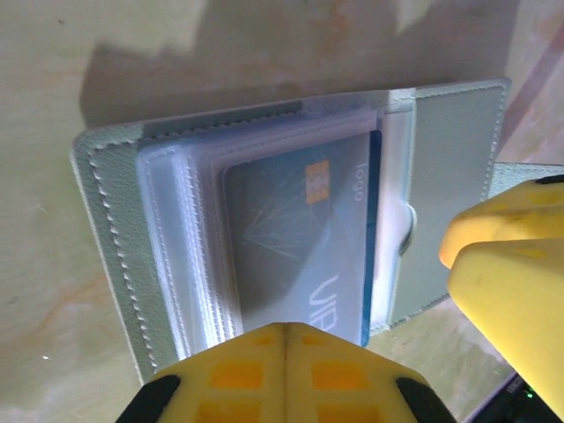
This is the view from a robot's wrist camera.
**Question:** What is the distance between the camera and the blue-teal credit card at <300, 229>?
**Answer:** I'd say 96 millimeters.

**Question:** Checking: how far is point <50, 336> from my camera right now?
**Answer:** The depth is 78 millimeters.

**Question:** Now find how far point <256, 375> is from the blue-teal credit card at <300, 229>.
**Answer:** roughly 42 millimeters

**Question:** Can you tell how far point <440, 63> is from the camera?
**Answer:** Point <440, 63> sits about 130 millimeters away.

